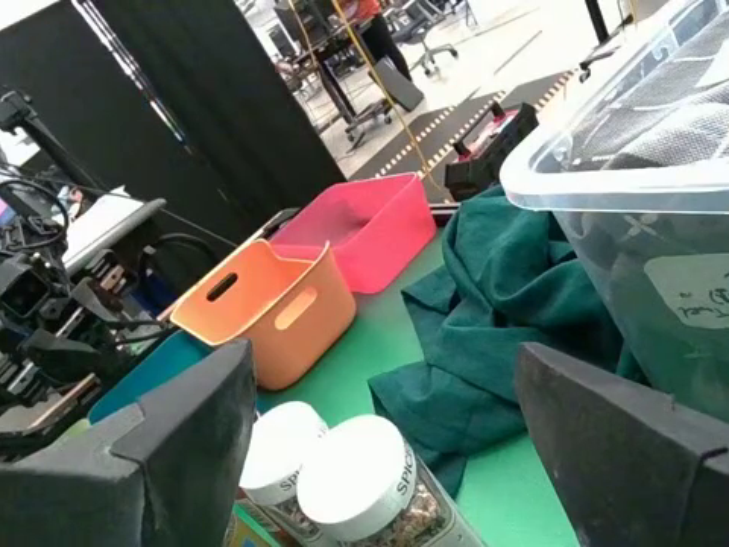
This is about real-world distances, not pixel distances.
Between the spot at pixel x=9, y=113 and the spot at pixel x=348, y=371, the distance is 895 mm.
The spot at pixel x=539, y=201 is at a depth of 179 mm.
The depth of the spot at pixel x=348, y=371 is 424 mm.
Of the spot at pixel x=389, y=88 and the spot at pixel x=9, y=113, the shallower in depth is the spot at pixel x=9, y=113.
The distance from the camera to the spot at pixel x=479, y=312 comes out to 326 mm.
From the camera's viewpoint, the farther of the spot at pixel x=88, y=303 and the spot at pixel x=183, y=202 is the spot at pixel x=183, y=202.
